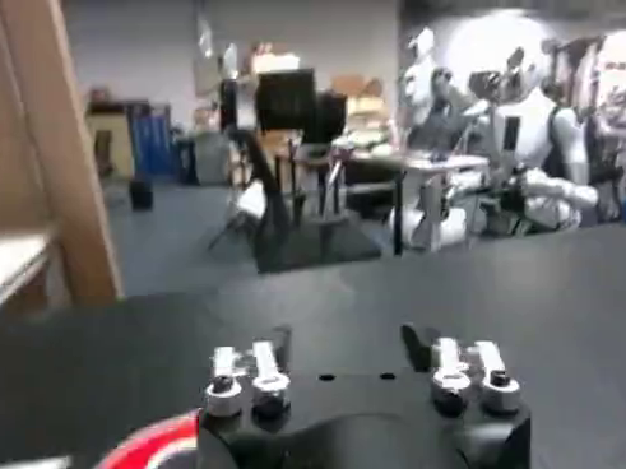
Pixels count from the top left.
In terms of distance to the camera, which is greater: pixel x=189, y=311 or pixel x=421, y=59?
pixel x=421, y=59
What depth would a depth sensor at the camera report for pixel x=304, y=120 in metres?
2.39
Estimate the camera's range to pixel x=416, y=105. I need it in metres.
2.98
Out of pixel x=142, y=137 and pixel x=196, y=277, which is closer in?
pixel x=196, y=277
